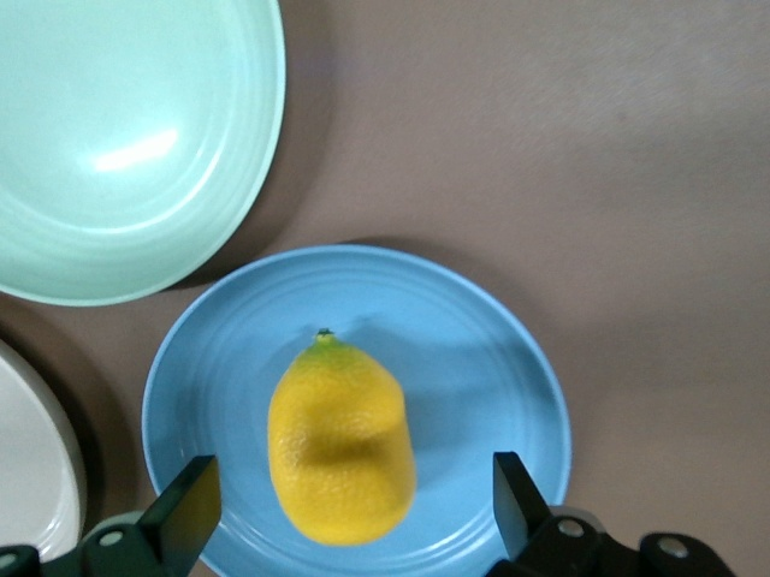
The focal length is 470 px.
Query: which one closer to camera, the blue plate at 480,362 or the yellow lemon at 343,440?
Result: the yellow lemon
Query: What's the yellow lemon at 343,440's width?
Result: about 5.5 centimeters
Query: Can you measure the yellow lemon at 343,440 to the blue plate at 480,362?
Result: about 7.6 centimeters
